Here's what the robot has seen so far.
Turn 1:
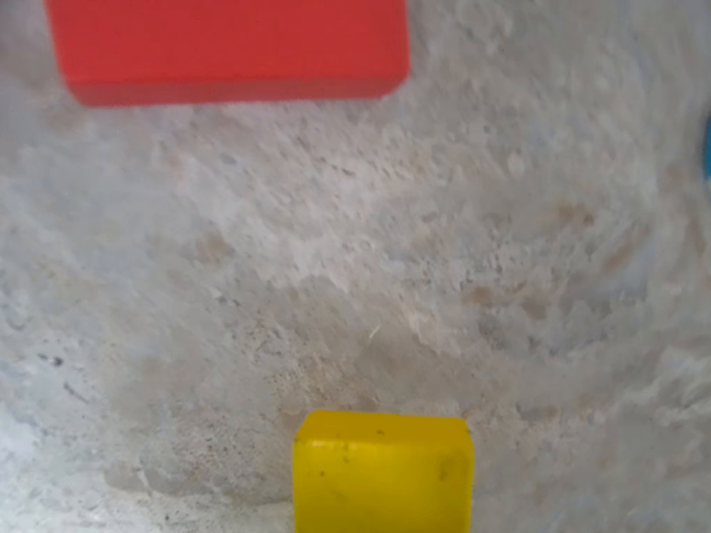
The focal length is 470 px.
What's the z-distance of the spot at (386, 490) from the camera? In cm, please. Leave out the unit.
7.1
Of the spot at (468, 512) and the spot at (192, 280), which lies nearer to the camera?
spot at (468, 512)
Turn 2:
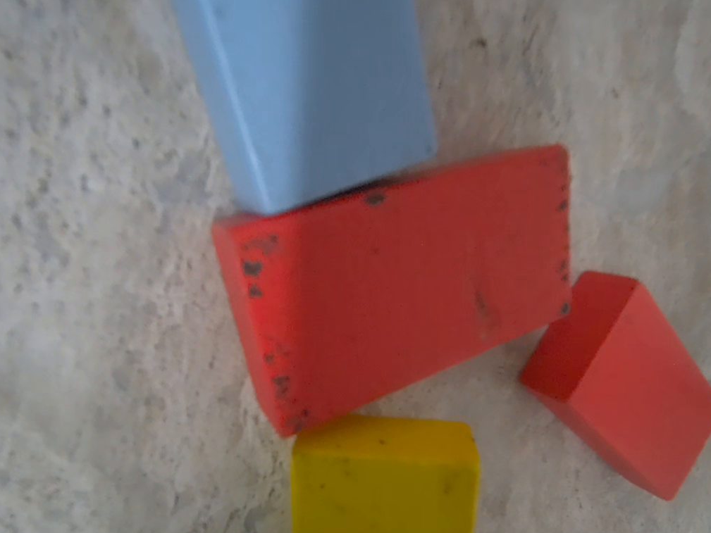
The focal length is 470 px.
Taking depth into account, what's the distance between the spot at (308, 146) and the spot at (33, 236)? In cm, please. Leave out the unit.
3.8
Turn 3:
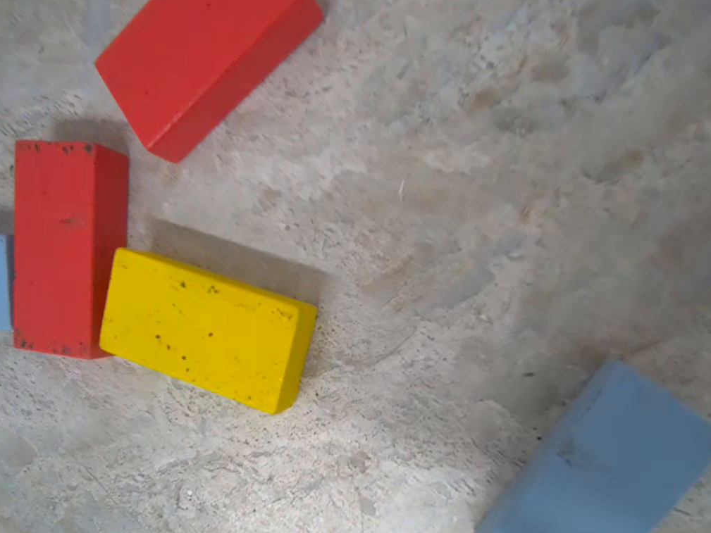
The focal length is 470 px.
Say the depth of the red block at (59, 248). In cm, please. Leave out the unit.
15.4
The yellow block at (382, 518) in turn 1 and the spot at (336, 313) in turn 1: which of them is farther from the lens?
spot at (336, 313) in turn 1
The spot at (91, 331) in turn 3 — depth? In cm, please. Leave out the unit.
15.0
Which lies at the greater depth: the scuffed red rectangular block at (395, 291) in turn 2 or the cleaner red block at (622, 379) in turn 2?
cleaner red block
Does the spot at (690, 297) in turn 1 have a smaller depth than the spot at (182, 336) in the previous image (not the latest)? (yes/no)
no
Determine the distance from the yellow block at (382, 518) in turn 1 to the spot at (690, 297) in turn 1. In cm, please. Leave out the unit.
12.2
